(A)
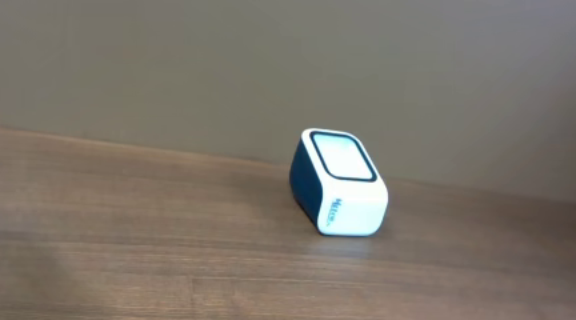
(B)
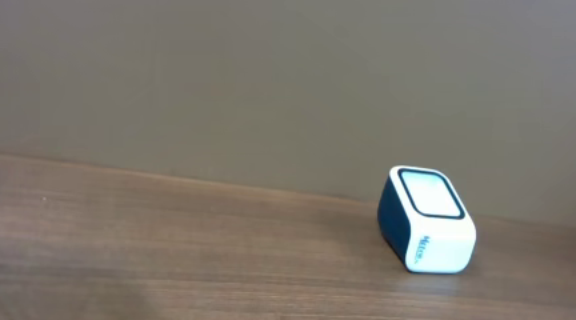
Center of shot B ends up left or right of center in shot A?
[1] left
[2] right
1
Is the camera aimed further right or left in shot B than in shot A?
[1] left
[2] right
1
